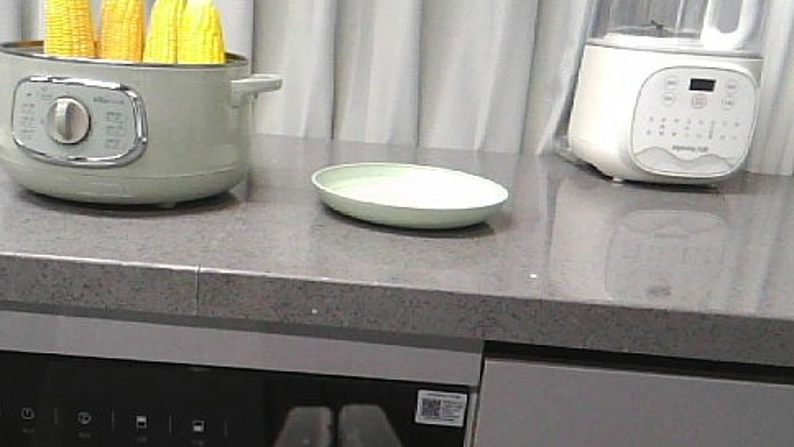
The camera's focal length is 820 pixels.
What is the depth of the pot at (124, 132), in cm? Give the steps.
True span ≈ 12.6 cm
Edges: (120, 203), (129, 62)
Apparent span = √((129 - 120)² + (203 - 62)²) = 141 px
Distance from the camera = focal length · true span / apparent span = 820 · 12.6 / 141 = 73.3 cm
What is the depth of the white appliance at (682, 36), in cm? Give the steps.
True span ≈ 20.8 cm
Edges: (593, 25), (758, 47)
Apparent span = √((758 - 593)² + (47 - 25)²) = 166 px
Distance from the camera = focal length · true span / apparent span = 820 · 20.8 / 166 = 102.7 cm
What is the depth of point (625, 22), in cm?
110.4
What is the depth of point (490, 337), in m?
0.64
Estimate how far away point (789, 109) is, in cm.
119.9
